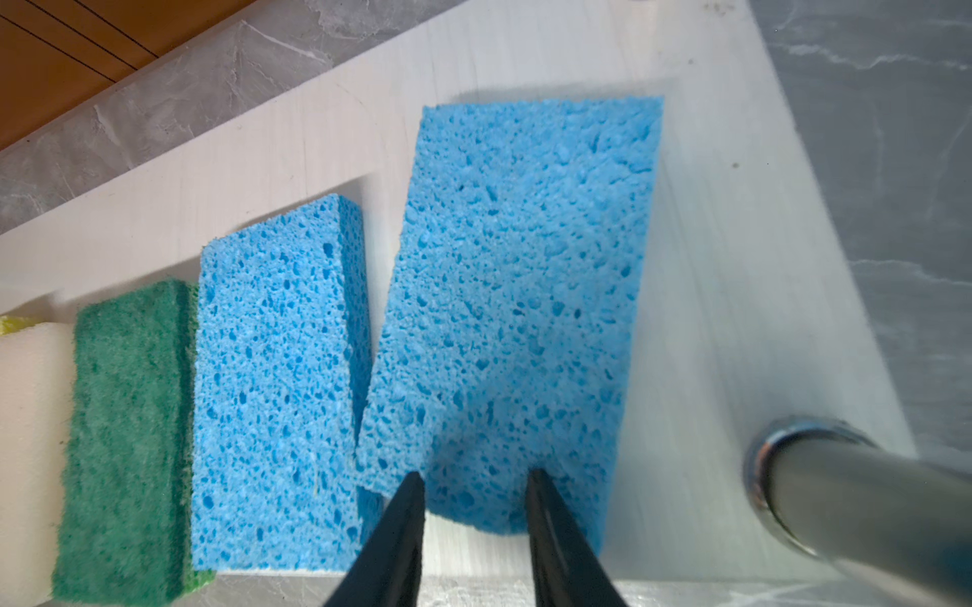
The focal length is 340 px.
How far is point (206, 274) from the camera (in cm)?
15.4
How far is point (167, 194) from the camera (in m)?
0.190
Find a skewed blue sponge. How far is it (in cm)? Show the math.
Location: (501, 376)
Edges: (392, 284), (632, 324)
Size in the image = sqrt((632 - 392)^2 + (324 - 284)^2) = 243 px
Physical size ≈ 7.5 cm
Distance = focal length * physical size / size in the image = 340 * 7.5 / 243 = 10.5 cm
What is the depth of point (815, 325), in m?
0.089
